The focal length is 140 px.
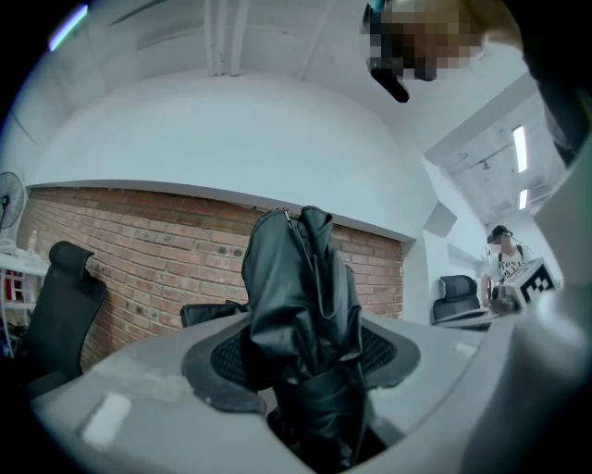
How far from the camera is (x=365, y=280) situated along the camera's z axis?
0.734 m

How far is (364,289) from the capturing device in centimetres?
71.8

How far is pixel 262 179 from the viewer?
552 mm

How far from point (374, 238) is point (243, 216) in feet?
2.523

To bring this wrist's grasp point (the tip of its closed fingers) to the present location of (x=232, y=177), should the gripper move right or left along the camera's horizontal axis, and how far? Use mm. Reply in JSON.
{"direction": "left", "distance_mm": 288}

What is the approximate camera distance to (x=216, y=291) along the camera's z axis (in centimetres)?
52.0

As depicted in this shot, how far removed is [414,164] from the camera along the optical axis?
2.635 feet

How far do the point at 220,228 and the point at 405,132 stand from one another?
1686 millimetres

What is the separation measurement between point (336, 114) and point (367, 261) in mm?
1139

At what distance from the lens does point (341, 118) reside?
860 millimetres

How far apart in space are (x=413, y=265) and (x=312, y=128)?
110.2 centimetres

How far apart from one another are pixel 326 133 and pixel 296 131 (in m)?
0.202

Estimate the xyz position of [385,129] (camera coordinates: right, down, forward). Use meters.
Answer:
(0.892, -1.178, 1.085)

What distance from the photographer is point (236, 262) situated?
573 mm

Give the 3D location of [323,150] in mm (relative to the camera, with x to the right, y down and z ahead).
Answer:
(131, -510, 692)

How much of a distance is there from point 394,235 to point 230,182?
3.031 ft

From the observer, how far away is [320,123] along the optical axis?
76.0 cm

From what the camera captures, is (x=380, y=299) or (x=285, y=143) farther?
(x=380, y=299)

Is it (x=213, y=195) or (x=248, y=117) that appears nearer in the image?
(x=213, y=195)

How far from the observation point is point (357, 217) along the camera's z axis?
0.647 metres

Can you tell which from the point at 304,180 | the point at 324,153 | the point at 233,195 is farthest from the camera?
the point at 324,153

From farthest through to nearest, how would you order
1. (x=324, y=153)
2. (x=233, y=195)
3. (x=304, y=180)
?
1. (x=324, y=153)
2. (x=304, y=180)
3. (x=233, y=195)

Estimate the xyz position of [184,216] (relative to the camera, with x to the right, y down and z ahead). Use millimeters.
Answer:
(-546, -121, 545)

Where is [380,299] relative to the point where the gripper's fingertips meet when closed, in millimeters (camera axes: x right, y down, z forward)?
(475, 294, 623)

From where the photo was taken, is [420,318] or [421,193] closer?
[420,318]

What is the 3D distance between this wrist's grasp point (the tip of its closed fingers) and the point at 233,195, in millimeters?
567

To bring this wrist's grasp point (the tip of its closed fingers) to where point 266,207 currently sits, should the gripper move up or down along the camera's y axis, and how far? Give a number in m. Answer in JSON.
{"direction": "up", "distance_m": 0.207}
